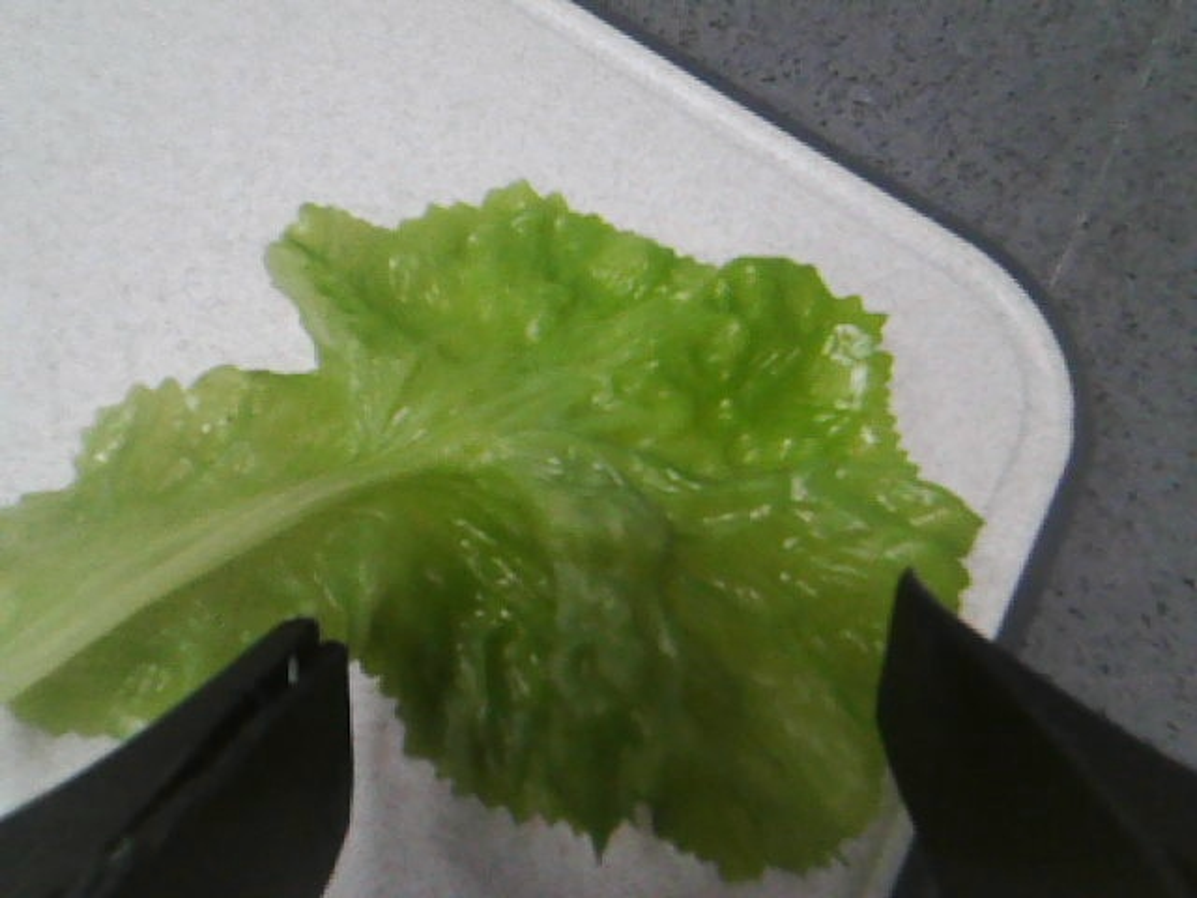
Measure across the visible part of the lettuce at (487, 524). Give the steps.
Real size ~ 10.9 cm
Edge pixels: (435, 767), (559, 196)
Apparent size = sqrt((559 - 435)**2 + (767 - 196)**2) = 584 px
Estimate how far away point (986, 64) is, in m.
0.236
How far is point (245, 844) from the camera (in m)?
0.088
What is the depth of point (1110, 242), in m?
0.219
